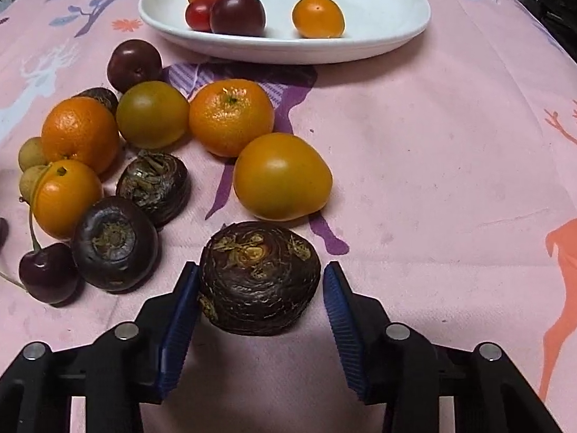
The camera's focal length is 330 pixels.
Taking the dark wrinkled fruit at (260, 272) as the reference point, is the white plate at (382, 8) to the right or to the left in the picture?
A: right
B: left

A

For horizontal centring in the photo, must the pink deer-print cloth at (494, 206) travel left or right?
A: left
B: right

A

Depth relative to the camera, the white plate at (382, 8) vs the dark wrinkled fruit at (260, 272): closer or farther?
A: closer
B: farther

B

Robot gripper fingers open to 9 cm: is the dark wrinkled fruit at (260, 272) too wide to fit between them?
A: No
B: Yes

A

Is the pink deer-print cloth at (494, 206) closer to the camera than the white plate at (382, 8)? Select closer if so, farther if not.
A: closer
B: farther

A

In screen terms, is the pink deer-print cloth at (494, 206) up or down from the dark wrinkled fruit at (260, 272)?
A: up
B: down

A

